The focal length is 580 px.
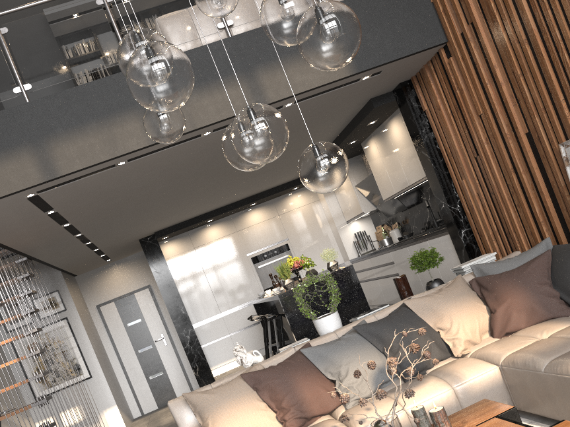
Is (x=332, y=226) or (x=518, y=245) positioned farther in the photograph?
(x=332, y=226)

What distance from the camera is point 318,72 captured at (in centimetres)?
493

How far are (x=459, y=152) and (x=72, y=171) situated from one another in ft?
11.2

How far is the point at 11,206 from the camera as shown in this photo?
461 centimetres

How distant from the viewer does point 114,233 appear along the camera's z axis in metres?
7.46

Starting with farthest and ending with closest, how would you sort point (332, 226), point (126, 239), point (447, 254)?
point (332, 226) > point (126, 239) > point (447, 254)

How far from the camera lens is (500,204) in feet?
17.0

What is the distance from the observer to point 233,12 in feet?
16.3

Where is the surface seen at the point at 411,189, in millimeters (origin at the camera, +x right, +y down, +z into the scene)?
(1548, -286, 7193)

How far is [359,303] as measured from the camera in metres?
6.28

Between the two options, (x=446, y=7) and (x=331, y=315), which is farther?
(x=446, y=7)

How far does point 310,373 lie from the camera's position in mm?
3722

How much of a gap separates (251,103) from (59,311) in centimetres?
539

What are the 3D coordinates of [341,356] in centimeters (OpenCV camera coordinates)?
(38, 95, 376)

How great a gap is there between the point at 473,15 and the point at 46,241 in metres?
4.71

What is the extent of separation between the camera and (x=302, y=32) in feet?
7.14

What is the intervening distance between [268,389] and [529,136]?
9.17 ft

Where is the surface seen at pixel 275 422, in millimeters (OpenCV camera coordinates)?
(-59, 1335, 3570)

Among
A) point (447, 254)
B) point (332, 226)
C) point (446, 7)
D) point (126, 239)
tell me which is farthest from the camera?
point (332, 226)

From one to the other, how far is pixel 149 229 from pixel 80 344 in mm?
2080

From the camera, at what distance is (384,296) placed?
27.6ft

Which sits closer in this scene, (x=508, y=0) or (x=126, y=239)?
(x=508, y=0)

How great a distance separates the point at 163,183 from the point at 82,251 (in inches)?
97.4
